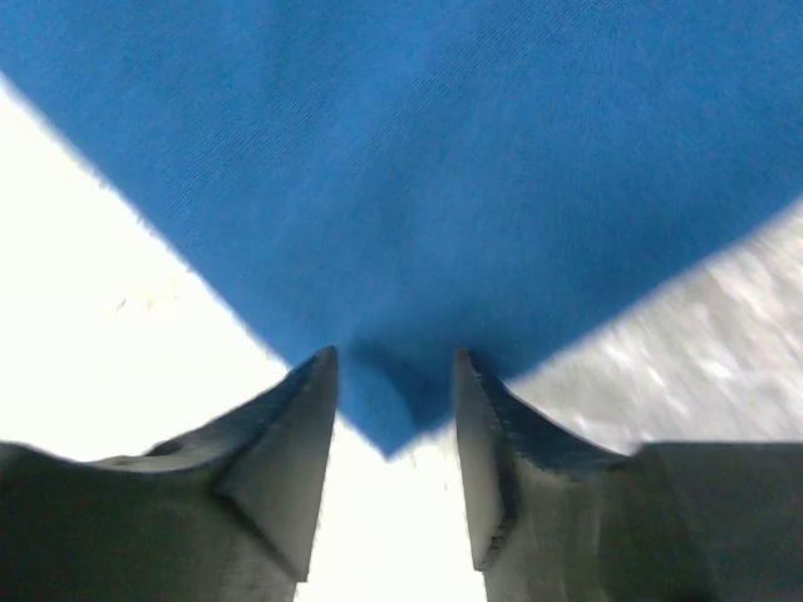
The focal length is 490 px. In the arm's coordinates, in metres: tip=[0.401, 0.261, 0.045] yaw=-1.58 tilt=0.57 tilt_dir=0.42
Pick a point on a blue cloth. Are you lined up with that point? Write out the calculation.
Blue cloth: at (403, 182)
Spot straight below the gripper: (411, 334)
Error right in the image ≈ -0.001 m
Error up in the image ≈ 0.050 m
Image right, in the arm's axes = (cos(yaw), sin(yaw)) = (cos(-1.58), sin(-1.58)) = (-0.009, -1.000)
Image up, in the arm's axes = (-sin(yaw), cos(yaw)) = (1.000, -0.009)
Move = error right × image right + error up × image up = -0.001 × (-0.009, -1.000) + 0.050 × (1.000, -0.009) = (0.050, 0.001) m
Target = tip + move = (0.401, 0.261) + (0.050, 0.001) = (0.451, 0.262) m
Distance to move = √(0.050² + 0.001²) = 0.050 m
Lined up (within 0.02 m)? 0.050 ≥ 0.02, so no
